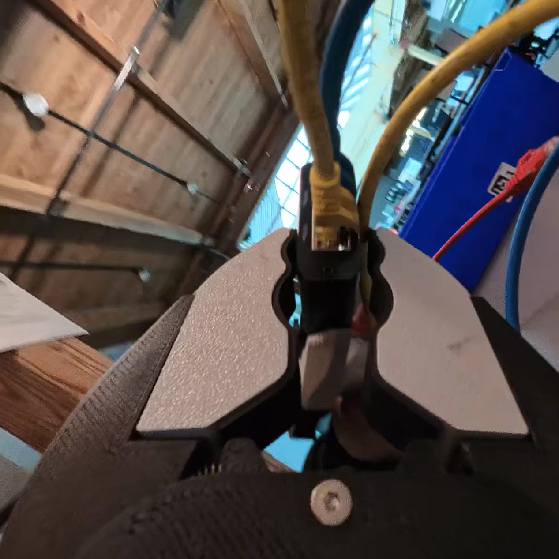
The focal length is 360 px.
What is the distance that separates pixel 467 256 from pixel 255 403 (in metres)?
0.39

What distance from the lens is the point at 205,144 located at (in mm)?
4645

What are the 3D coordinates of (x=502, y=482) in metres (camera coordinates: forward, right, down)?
(0.054, 0.035, 0.032)

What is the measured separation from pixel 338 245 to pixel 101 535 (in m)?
0.09

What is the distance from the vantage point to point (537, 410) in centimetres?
6.2

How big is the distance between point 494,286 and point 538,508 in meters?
0.35

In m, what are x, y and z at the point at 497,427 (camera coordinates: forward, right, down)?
(0.060, 0.039, 0.026)

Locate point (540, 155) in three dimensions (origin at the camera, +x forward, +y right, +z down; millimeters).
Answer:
(246, 207, -99)

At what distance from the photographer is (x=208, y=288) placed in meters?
0.10

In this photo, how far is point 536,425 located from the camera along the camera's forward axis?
60 mm

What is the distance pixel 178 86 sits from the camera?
377.2 centimetres

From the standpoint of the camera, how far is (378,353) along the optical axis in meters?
0.08

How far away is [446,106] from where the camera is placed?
164.32 inches

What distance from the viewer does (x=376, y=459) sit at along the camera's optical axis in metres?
0.24

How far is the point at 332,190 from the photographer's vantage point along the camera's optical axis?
0.10 meters
